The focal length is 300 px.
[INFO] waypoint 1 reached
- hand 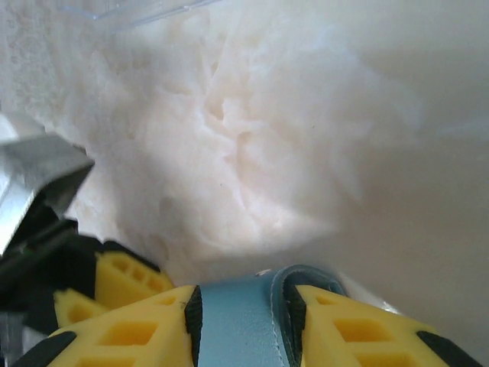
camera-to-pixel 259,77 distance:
11.6 cm
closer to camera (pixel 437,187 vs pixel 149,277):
pixel 437,187
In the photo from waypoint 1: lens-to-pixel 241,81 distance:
12.3 cm
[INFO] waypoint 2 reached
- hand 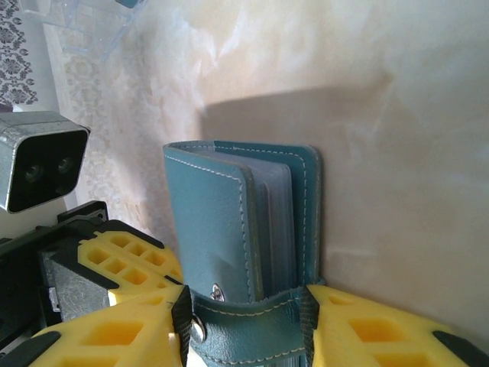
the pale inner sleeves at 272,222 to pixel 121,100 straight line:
20.7 cm
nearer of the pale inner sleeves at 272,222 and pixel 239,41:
the pale inner sleeves at 272,222
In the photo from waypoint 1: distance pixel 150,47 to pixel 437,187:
15.5 cm
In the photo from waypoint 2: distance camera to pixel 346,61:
7.6 cm
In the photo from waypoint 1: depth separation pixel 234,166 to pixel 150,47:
3.3 cm
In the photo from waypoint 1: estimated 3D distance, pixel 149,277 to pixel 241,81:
12.6 cm
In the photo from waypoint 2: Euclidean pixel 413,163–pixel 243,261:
5.2 cm
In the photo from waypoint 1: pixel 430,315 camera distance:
8.5 cm
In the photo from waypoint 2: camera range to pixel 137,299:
7.9 cm
